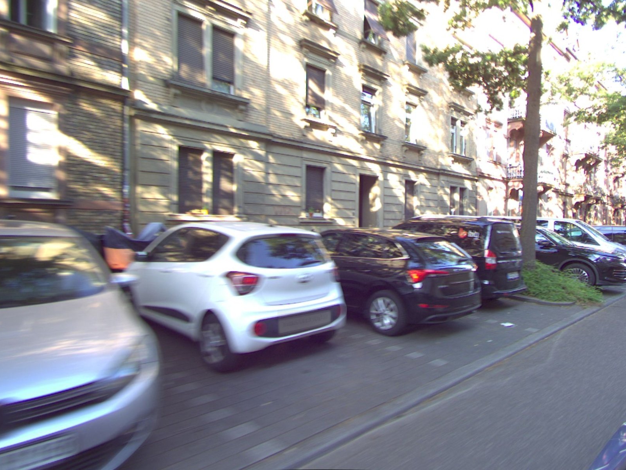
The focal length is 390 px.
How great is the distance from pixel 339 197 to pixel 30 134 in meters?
9.50

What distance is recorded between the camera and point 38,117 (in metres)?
8.64

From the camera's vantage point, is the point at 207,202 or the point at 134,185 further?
the point at 207,202

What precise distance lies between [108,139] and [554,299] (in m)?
10.6

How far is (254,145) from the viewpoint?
1209cm

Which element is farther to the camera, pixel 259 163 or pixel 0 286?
pixel 259 163

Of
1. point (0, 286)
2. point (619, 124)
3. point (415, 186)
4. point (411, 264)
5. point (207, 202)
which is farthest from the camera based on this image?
point (619, 124)

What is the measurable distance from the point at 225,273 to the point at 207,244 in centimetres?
59

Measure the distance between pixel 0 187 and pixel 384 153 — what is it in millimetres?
12762

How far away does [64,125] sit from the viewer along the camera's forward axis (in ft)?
28.7

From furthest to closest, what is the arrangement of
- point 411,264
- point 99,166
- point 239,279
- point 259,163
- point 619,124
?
point 619,124 > point 259,163 > point 99,166 > point 411,264 > point 239,279

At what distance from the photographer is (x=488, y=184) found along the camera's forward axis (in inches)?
884

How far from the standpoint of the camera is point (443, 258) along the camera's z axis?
209 inches

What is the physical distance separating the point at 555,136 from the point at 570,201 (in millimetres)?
6407

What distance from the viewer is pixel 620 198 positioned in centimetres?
4650

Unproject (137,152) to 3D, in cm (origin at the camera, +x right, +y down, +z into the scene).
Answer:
(-438, -198, 983)

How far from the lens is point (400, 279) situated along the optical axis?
17.5 ft

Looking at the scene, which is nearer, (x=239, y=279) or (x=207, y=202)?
(x=239, y=279)

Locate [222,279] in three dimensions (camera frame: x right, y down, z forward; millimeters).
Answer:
(-925, 439, 4018)

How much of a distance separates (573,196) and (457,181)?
2006cm

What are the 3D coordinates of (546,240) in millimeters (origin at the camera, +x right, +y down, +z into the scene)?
(6149, 134, 10047)

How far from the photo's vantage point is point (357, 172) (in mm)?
15371

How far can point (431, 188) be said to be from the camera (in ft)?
61.8
